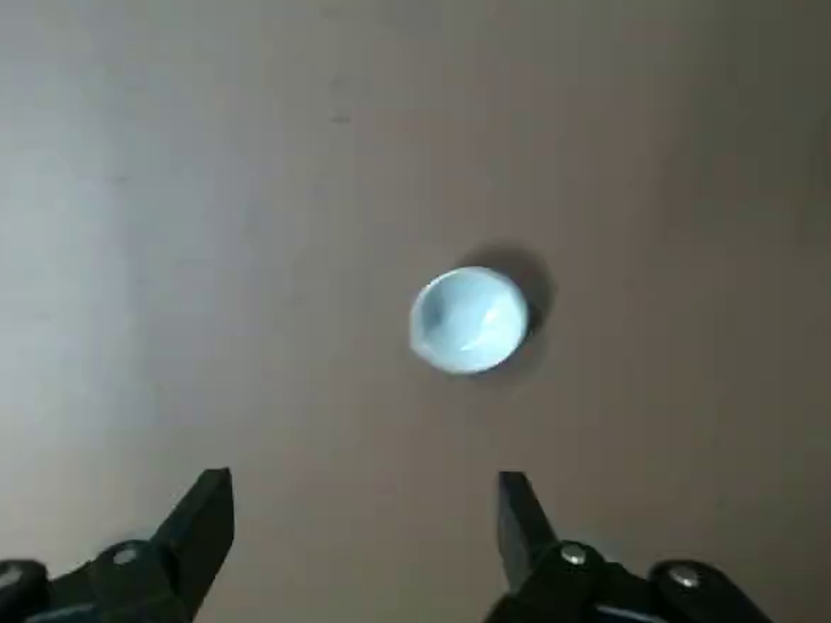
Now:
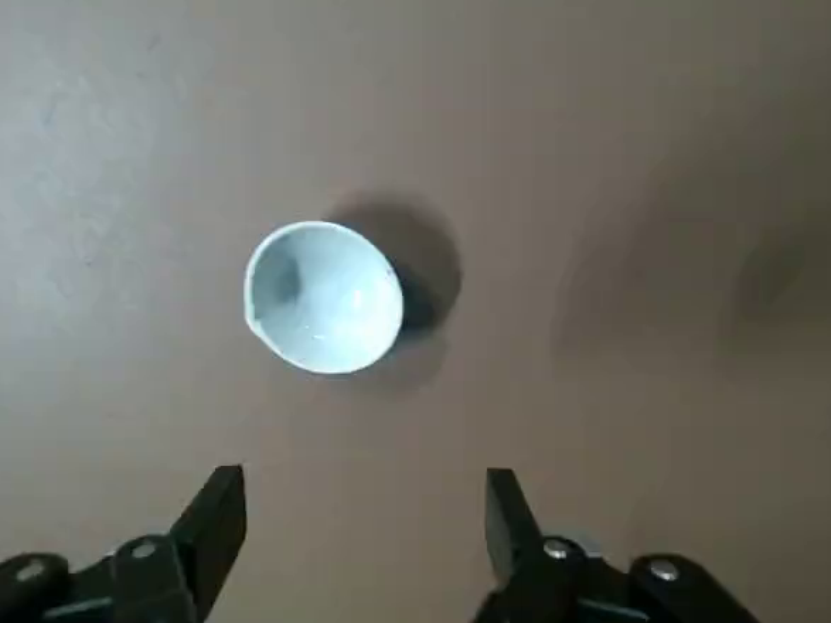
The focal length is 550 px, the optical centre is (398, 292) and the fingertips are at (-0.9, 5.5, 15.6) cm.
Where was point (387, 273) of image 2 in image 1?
[516, 299]
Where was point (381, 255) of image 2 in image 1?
[513, 285]
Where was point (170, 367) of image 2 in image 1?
[346, 386]
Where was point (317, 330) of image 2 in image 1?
[463, 343]
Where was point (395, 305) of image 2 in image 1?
[519, 320]
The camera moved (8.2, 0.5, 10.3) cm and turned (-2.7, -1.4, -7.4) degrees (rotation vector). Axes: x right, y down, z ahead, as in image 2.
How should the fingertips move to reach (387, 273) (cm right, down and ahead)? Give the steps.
In image 1: (516, 299)
Lens distortion: small
Corrected for the turn = (516, 299) rotated by (2.7, 1.4, 7.4) degrees = (530, 289)
Parallax in x = 530 - 387 = 143 px
Pixels from centre = 530 - 398 = 132 px
Depth = (focal length * move right - pixels from centre * move ahead) / parallax = (550 * 8.2 - 132 * 10.3) / 143 = (4510 - 1359.6) / 143 = 3150.4 / 143 = 22.0 cm
Right of the camera = (x - centre x) * depth / focal length = (387 - 398) * 22.0 / 550 = -0.4 cm
Down from the camera = (y - centre y) * depth / focal length = (273 - 292) * 22.0 / 550 = -0.8 cm
Offset = (right, down, depth) - fingertips = (-0.4, -0.8, 22.0) - (-0.9, 5.5, 15.6) = (0.5, -6.3, 6.4) cm
Between the fingers? no
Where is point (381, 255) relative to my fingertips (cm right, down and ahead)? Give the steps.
In image 1: (513, 285)
Lens distortion: small
Corrected for the turn = (513, 285) rotated by (2.7, 1.4, 7.4) degrees = (529, 275)
Parallax in x = 529 - 381 = 148 px
Pixels from centre = 529 - 398 = 131 px
Depth = (focal length * move right - pixels from centre * move ahead) / parallax = (550 * 8.2 - 131 * 10.3) / 148 = (4510 - 1349.3) / 148 = 3160.7 / 148 = 21.4 cm
Right of the camera = (x - centre x) * depth / focal length = (381 - 398) * 21.4 / 550 = -0.7 cm
Down from the camera = (y - centre y) * depth / focal length = (255 - 292) * 21.4 / 550 = -1.4 cm
Offset = (right, down, depth) - fingertips = (-0.7, -1.4, 21.4) - (-0.9, 5.5, 15.6) = (0.2, -6.9, 5.8) cm
Between the fingers? no
